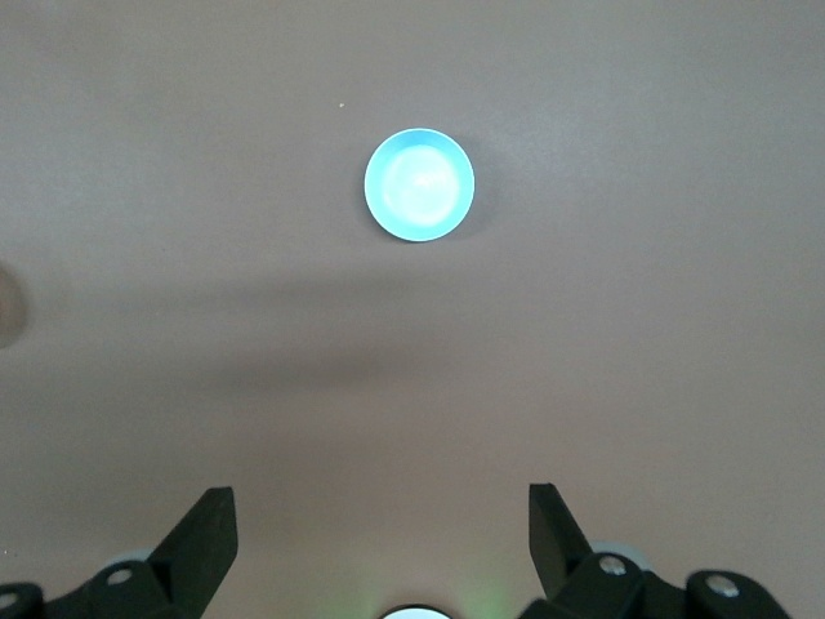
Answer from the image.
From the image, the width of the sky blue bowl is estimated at 120 millimeters.
